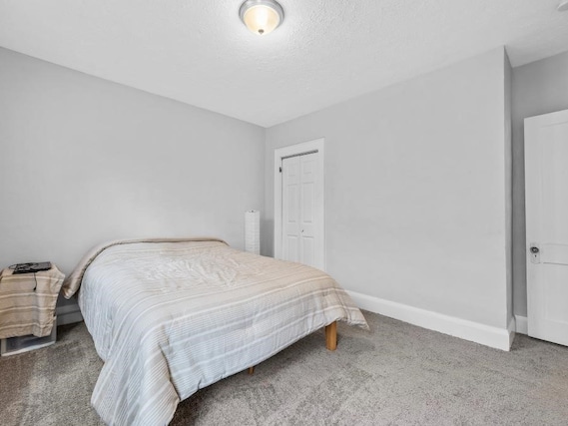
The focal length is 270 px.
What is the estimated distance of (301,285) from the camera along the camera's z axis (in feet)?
6.65

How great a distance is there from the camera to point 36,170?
2.52 metres

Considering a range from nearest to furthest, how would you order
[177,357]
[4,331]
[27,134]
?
[177,357]
[4,331]
[27,134]

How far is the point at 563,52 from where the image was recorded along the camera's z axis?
2.55 meters

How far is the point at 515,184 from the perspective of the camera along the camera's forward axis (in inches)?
108

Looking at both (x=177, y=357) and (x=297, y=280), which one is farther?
(x=297, y=280)

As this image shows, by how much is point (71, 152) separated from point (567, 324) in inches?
190

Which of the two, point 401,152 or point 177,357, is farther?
point 401,152

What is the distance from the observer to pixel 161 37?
2.21 m

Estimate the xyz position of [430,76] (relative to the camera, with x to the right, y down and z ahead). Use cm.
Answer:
(147, -138, 285)

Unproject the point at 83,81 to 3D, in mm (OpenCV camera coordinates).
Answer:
(-2116, -1387, 2791)

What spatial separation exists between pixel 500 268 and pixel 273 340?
210cm

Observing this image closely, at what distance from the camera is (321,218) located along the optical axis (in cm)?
379

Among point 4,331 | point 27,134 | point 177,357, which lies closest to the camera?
point 177,357

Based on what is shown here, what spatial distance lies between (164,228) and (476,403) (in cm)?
328

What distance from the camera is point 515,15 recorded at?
6.82ft

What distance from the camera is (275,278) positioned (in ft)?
6.65

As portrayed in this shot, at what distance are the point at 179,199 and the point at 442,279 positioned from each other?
3133 millimetres

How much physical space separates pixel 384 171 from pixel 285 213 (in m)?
1.67

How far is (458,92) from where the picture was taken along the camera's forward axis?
268 centimetres

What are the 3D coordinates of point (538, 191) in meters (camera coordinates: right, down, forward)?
(2.26, -0.20, 2.55)

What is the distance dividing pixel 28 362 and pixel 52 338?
308mm

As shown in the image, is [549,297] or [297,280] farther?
[549,297]
